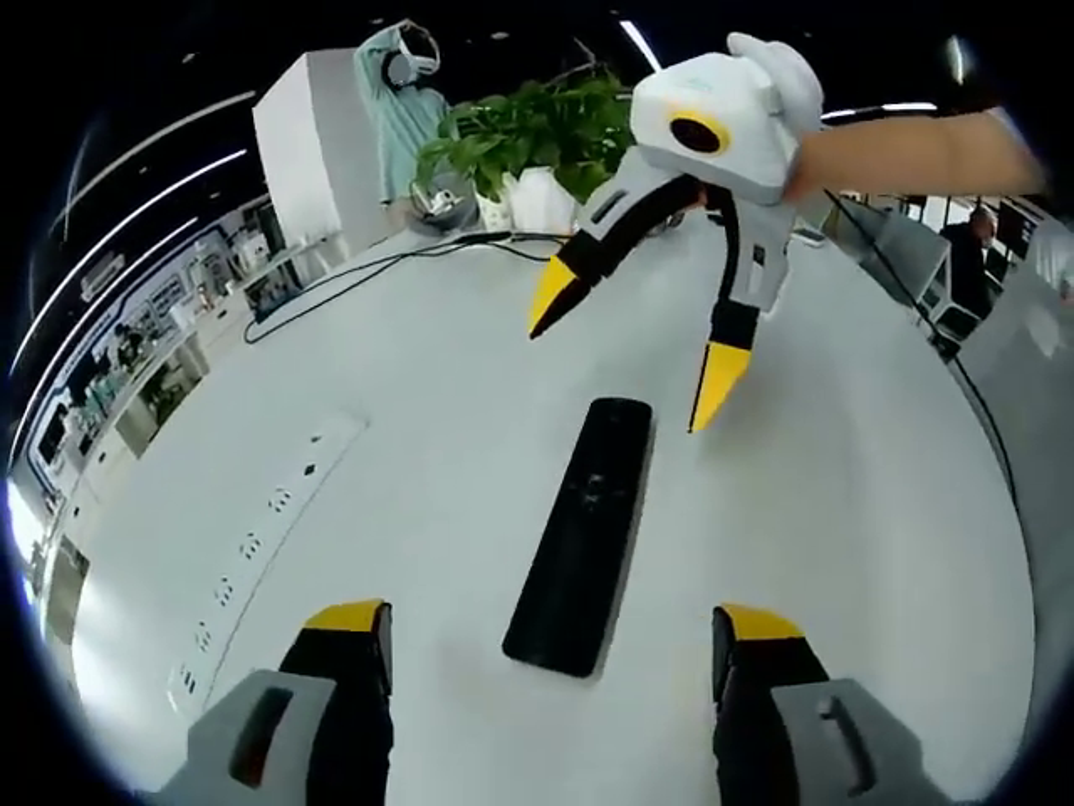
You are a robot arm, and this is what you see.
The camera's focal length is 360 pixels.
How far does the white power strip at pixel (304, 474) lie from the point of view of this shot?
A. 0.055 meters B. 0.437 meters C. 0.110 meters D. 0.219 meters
D
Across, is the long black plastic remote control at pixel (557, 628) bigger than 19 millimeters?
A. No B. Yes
B
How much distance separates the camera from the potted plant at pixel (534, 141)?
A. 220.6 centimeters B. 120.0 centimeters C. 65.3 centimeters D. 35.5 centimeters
D
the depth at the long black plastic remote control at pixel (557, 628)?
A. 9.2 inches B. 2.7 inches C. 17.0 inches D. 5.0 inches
D
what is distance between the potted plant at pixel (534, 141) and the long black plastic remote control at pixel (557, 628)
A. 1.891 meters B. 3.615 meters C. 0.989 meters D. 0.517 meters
D
